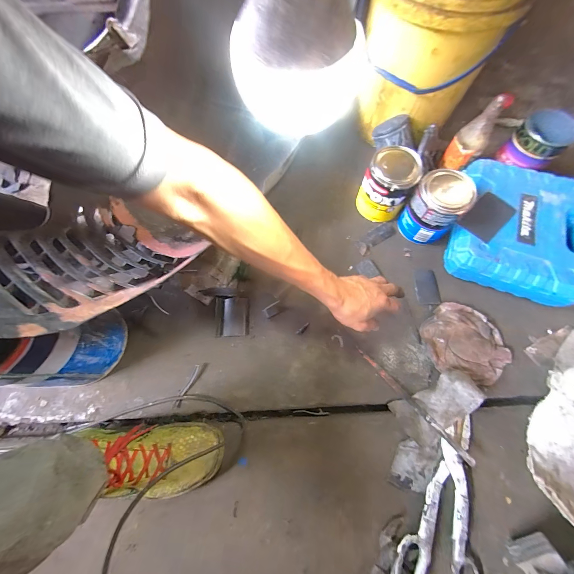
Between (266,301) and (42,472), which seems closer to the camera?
(42,472)

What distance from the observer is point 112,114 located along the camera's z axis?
0.557 ft

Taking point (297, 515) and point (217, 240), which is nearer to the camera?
point (217, 240)

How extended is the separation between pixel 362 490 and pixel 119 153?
560mm

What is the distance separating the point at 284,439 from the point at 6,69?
527 millimetres

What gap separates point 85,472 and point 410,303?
1.922ft

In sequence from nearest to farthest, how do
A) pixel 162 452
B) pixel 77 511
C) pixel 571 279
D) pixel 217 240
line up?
pixel 217 240, pixel 77 511, pixel 162 452, pixel 571 279

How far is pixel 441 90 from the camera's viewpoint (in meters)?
0.528

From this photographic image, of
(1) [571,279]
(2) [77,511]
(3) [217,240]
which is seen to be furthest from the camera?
(1) [571,279]

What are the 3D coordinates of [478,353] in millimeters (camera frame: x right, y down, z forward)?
(361, 126, 503)

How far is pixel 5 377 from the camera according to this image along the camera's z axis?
13.53 inches

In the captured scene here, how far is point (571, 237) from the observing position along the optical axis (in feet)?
1.791

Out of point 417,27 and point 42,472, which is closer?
point 42,472

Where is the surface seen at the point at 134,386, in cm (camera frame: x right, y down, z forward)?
(-29.0, 18.8, 50.5)

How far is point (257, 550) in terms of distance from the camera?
0.416m

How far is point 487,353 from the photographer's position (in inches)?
19.85

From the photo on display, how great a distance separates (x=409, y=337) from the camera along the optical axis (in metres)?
0.530

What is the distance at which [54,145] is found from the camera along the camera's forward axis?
158mm

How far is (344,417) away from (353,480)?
96 millimetres

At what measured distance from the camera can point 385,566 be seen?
402 millimetres

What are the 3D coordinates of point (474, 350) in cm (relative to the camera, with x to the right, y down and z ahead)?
(35.5, 12.0, 50.6)

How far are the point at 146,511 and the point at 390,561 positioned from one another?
0.390 m

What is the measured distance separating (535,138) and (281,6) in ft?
2.248
